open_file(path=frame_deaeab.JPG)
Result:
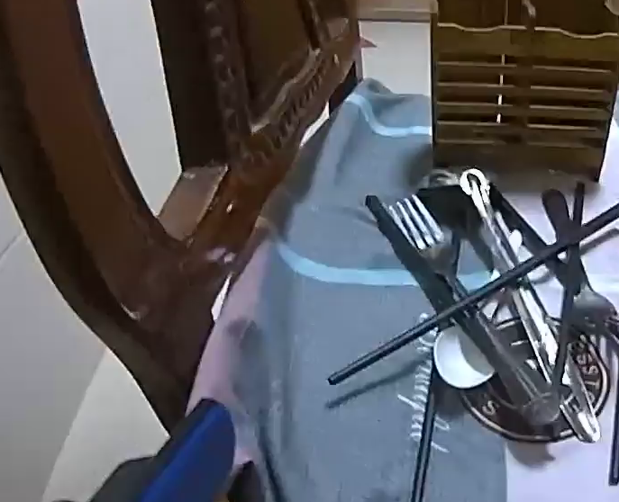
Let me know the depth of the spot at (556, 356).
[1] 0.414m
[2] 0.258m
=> [2] 0.258m
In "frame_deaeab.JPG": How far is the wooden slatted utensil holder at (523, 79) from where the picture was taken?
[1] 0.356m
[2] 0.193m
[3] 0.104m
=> [1] 0.356m
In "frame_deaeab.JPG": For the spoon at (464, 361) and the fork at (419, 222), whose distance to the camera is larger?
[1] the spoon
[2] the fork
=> [2] the fork
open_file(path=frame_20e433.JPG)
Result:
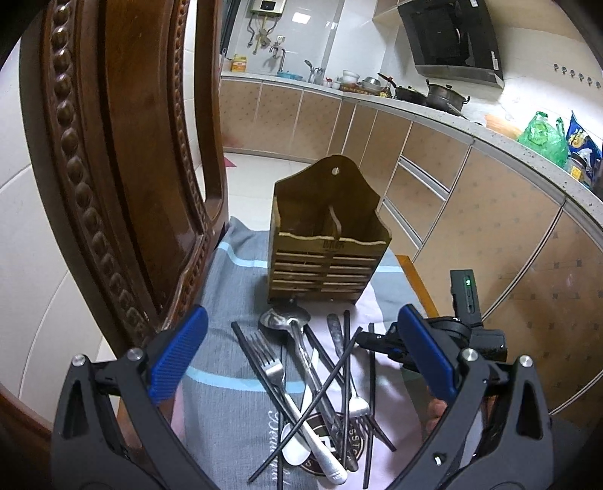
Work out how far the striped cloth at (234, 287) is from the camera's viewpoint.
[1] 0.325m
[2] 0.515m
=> [1] 0.325m
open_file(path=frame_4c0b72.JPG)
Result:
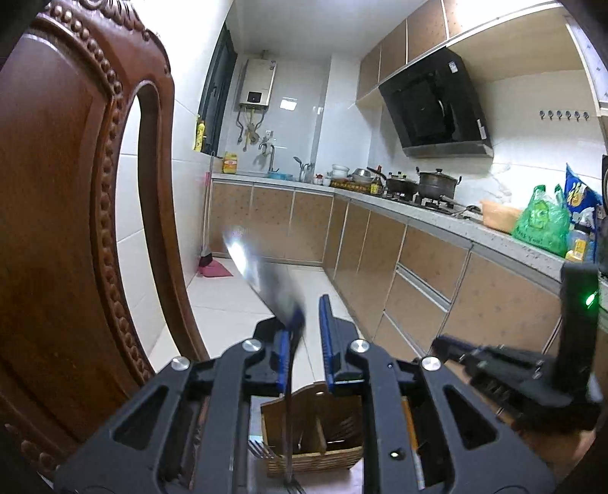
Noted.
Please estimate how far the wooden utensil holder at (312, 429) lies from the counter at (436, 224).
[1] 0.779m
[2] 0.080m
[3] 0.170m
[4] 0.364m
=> [1] 0.779m
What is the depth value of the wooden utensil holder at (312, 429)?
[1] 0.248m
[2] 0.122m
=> [1] 0.248m
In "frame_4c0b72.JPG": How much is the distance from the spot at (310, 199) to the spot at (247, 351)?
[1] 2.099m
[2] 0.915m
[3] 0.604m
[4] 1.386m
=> [1] 2.099m
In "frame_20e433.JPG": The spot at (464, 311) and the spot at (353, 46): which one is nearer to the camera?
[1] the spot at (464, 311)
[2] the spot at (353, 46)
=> [1] the spot at (464, 311)
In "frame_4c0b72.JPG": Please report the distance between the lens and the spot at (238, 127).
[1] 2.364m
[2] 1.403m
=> [1] 2.364m
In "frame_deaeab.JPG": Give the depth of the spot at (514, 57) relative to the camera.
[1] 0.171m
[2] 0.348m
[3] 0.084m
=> [2] 0.348m
